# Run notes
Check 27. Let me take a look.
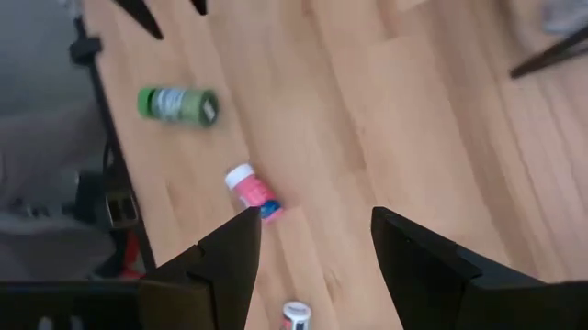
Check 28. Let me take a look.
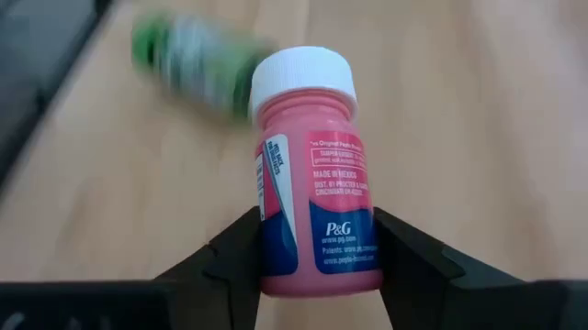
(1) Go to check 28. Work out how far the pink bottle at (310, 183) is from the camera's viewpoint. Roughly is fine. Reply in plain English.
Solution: Approximately 8 cm.
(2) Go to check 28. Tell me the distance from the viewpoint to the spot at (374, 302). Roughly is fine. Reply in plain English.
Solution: 15 cm from the camera.
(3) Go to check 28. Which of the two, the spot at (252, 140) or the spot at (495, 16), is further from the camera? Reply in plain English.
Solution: That would be the spot at (495, 16).
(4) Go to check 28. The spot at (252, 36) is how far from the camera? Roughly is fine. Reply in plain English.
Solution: Somewhere near 26 cm.
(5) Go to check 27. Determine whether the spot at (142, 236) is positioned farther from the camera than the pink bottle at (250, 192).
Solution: yes
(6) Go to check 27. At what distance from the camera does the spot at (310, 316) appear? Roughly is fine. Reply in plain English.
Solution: Close to 39 cm.
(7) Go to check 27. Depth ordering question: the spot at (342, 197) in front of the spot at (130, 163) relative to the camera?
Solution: yes
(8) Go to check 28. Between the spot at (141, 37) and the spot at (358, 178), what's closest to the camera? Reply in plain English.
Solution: The spot at (358, 178) sits closer.
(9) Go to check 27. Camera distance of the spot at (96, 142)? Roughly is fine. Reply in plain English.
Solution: Close to 46 cm.
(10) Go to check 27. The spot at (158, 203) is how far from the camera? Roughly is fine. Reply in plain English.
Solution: About 44 cm from the camera.
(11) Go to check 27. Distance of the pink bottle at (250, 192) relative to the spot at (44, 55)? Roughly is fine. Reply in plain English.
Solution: About 43 cm, straight-line.
